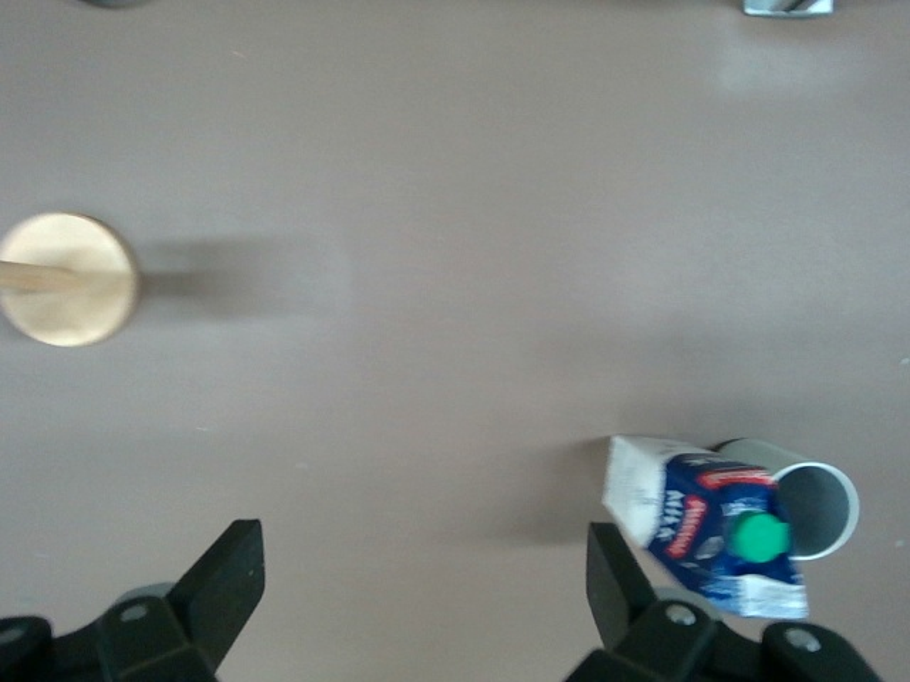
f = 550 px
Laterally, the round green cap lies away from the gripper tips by 20 centimetres right.
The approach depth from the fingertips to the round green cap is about 18 centimetres.
